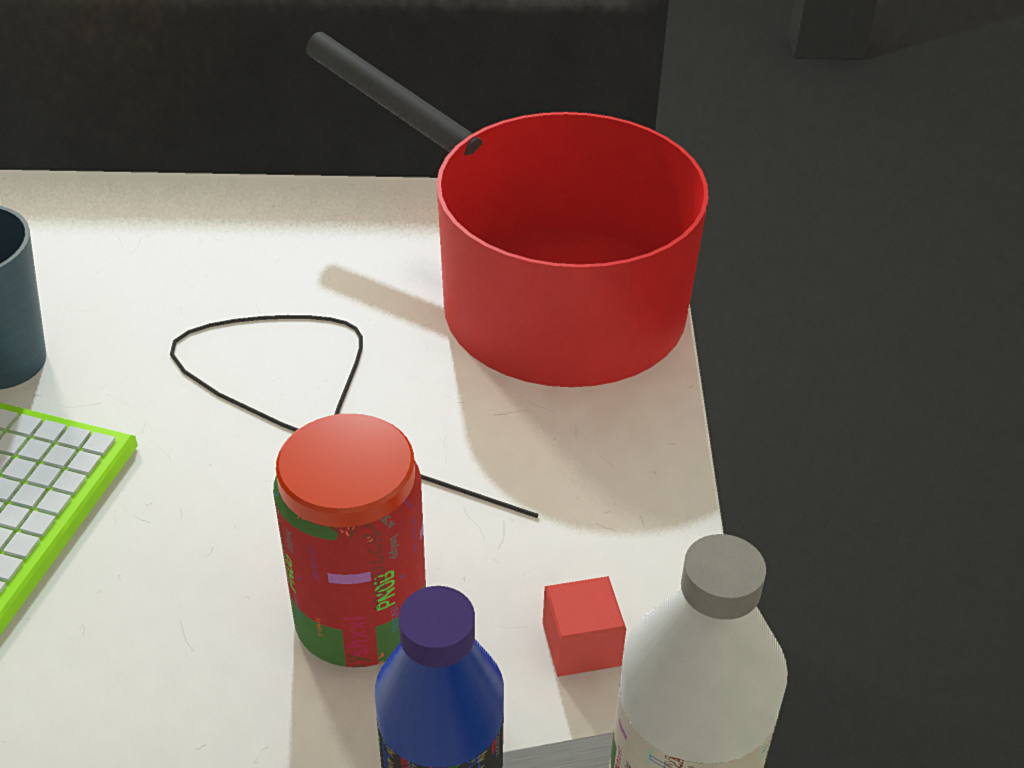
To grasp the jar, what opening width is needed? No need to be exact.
about 8 centimetres

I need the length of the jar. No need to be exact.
about 15 centimetres

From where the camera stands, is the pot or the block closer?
the block

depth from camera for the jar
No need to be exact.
about 69 centimetres

